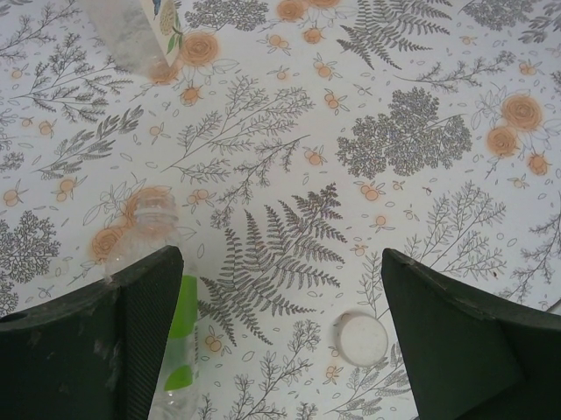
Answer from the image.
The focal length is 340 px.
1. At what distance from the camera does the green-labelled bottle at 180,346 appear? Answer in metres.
0.221 metres
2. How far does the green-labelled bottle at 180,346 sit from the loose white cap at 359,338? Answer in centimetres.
13.4 centimetres
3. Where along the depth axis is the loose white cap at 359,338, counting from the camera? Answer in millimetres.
264 millimetres
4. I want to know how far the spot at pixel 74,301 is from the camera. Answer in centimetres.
8.8 centimetres
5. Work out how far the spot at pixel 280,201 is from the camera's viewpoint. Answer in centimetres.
30.2 centimetres
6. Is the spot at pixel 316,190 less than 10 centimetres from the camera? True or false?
false
